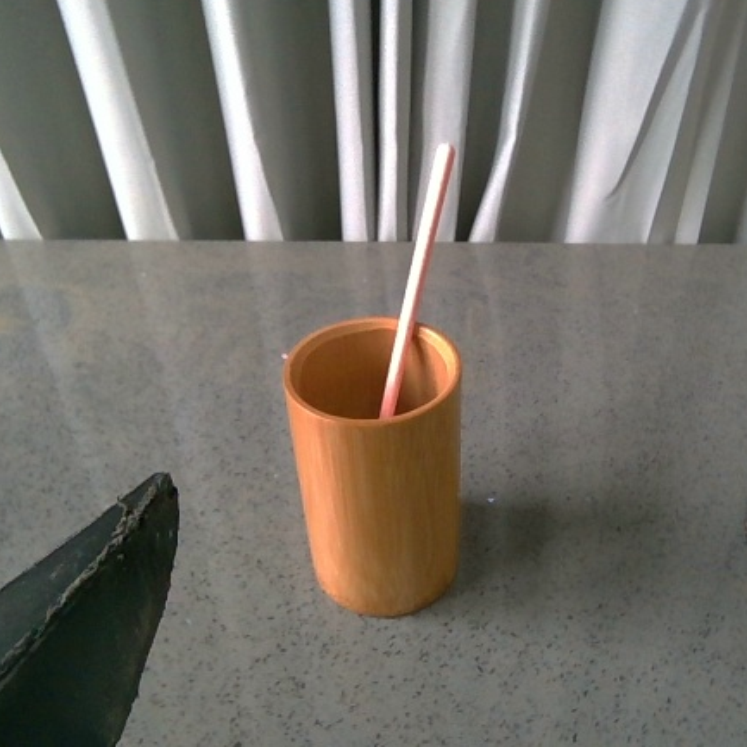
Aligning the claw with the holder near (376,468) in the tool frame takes 0.02 m to the left and 0.12 m down.
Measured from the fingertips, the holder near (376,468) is 0.19 m away.
